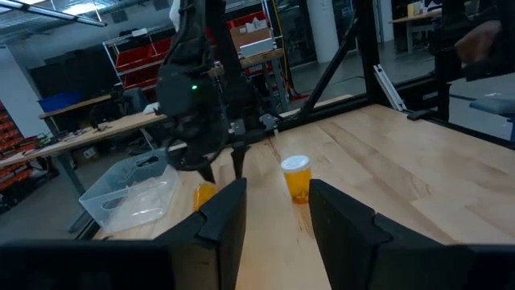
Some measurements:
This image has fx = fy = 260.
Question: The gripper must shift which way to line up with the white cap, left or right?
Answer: right

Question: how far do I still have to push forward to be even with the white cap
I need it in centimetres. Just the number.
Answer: 27.2

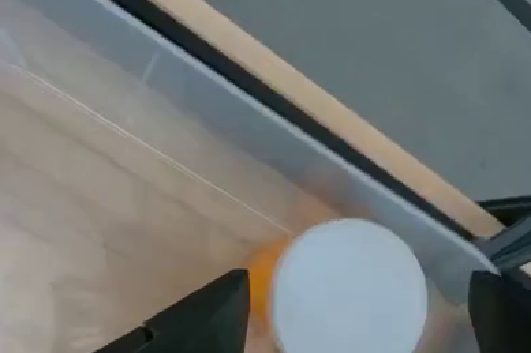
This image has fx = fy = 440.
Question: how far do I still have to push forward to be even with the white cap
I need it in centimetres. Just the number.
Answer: 0.8

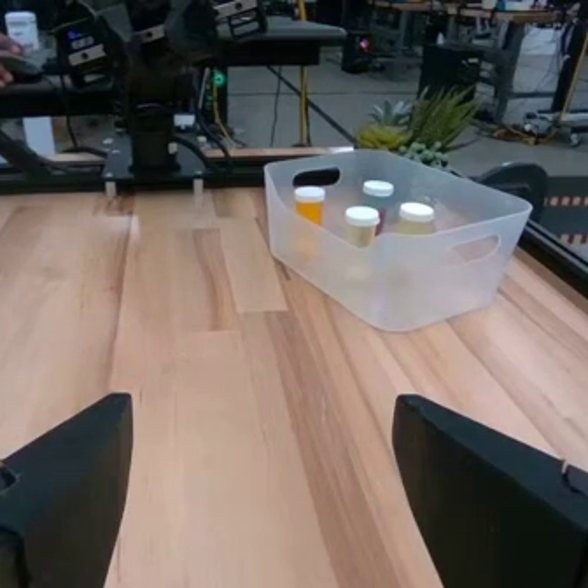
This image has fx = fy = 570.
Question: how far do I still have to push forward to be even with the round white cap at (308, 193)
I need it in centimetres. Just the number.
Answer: 41.0

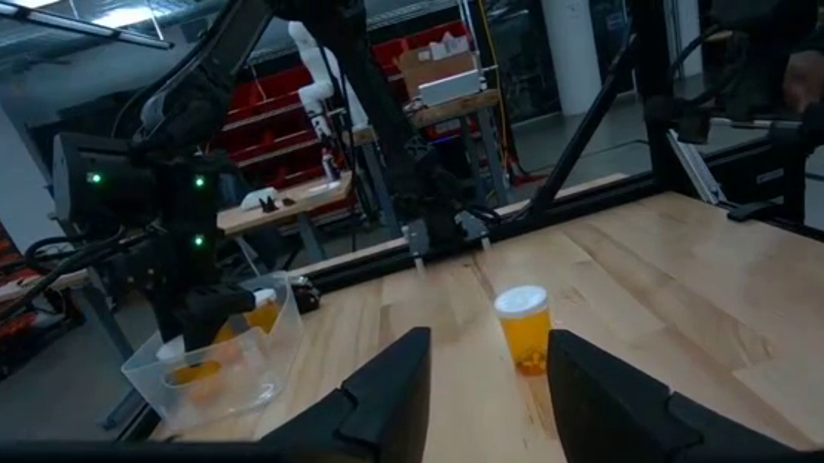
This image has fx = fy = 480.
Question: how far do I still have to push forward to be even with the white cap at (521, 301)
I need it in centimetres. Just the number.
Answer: 27.1

